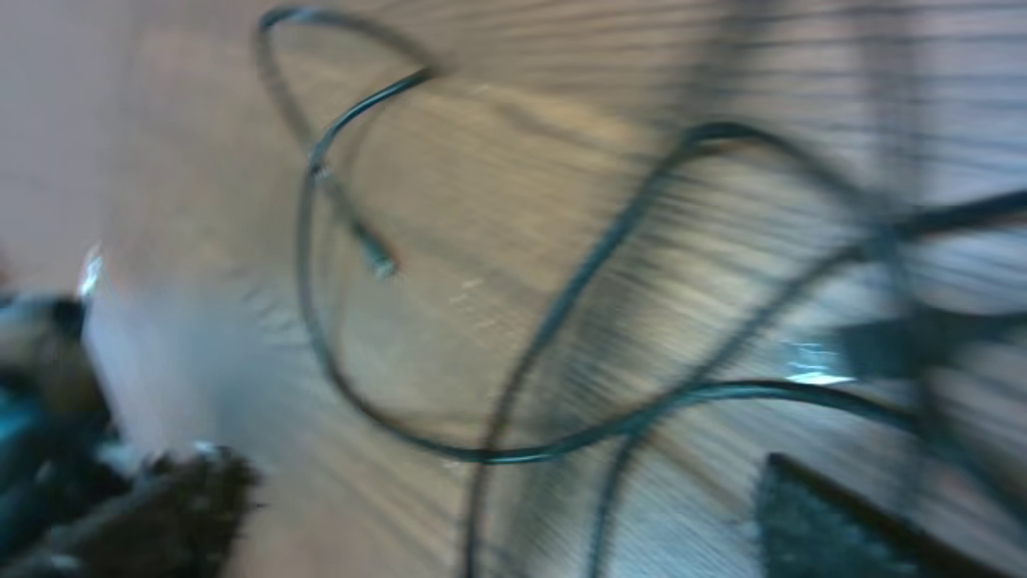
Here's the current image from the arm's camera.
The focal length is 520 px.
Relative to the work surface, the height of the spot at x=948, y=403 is 0.0cm.
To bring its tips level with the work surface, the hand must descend 8.8cm.
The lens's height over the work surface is 16.2cm.
